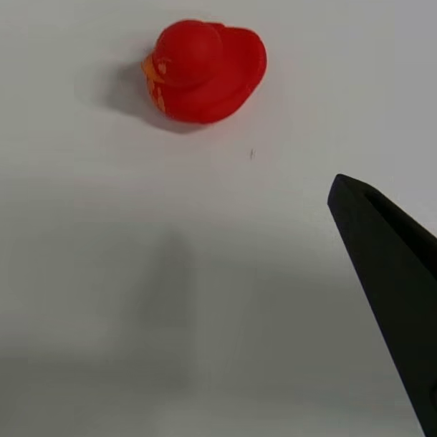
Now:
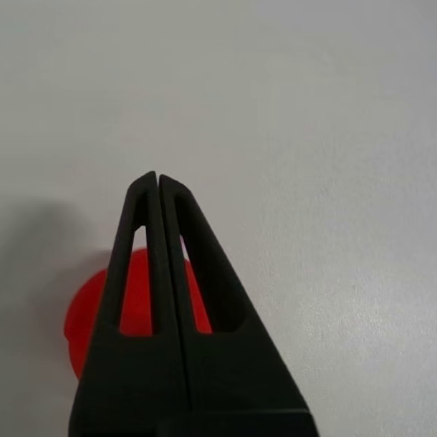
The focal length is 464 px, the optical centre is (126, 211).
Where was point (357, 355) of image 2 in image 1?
[368, 168]
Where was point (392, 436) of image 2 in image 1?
hidden
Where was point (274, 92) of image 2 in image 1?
out of view
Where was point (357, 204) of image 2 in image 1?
[366, 54]
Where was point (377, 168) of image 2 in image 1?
[383, 26]
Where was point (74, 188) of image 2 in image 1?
[136, 50]
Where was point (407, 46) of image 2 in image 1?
out of view
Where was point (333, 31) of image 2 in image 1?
out of view
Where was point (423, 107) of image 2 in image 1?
out of view
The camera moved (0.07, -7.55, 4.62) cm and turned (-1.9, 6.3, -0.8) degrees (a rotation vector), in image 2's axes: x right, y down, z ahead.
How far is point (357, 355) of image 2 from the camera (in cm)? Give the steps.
Match in image 1: (368, 168)
Lens distortion: small
With the camera's turn undone = (368, 168) rotated by (1.9, -6.3, 0.8) degrees = (308, 158)
Disparity in y = 158 - 355 = -197 px
Pixels from centre = 158 - 211 = -53 px
Depth = (focal length * move down - pixels from centre * move ahead) / disparity = (464 * (-7.55) - (-53) * 4.62) / (-197) = (-3503.2 - (-244.86)) / (-197) = -3258.34 / (-197) = 16.5 cm
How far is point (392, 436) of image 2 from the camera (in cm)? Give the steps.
Match in image 1: hidden, so can't triangulate
Depth by eye ~ 15.8 cm
